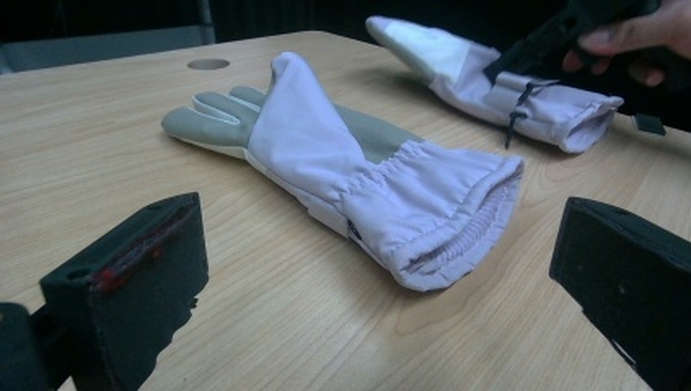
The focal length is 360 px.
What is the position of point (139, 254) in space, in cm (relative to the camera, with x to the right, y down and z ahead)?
(-3.7, 1.1, 6.4)

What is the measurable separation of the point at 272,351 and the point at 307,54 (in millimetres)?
438

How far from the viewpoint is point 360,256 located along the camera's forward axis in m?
0.182

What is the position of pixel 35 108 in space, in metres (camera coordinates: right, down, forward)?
(-0.271, -0.076, 0.306)

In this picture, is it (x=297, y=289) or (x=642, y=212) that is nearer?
(x=297, y=289)

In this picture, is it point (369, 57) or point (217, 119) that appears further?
point (369, 57)

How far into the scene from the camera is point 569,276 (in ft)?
0.275

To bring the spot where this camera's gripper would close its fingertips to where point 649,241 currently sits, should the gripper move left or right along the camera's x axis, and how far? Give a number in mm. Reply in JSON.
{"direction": "right", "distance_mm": 48}

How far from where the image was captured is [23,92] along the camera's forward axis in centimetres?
33.4

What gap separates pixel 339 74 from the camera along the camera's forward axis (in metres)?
0.425

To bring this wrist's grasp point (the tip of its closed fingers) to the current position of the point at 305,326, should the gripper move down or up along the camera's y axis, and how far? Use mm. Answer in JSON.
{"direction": "down", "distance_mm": 47}

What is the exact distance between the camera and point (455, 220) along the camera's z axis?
0.513 ft

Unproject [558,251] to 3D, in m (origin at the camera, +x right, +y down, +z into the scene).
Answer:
(0.053, 0.014, 0.087)

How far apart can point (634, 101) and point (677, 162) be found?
0.447ft

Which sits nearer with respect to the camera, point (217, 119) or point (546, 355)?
point (546, 355)

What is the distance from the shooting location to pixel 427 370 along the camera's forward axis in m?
0.134

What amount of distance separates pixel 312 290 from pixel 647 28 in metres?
0.295

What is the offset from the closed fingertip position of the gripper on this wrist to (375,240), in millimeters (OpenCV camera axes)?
(3, 12, 38)

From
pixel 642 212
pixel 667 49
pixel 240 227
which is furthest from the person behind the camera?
pixel 667 49

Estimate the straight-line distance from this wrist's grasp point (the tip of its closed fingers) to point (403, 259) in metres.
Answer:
0.035

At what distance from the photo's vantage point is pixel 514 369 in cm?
13.7

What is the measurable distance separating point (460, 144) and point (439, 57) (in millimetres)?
102

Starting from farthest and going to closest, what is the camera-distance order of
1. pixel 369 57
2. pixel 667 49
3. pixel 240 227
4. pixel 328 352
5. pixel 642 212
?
pixel 369 57 → pixel 667 49 → pixel 642 212 → pixel 240 227 → pixel 328 352

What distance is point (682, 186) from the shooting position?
9.95 inches

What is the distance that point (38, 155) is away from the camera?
24.3cm

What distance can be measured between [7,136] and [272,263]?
247mm

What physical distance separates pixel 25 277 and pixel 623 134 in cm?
44.0
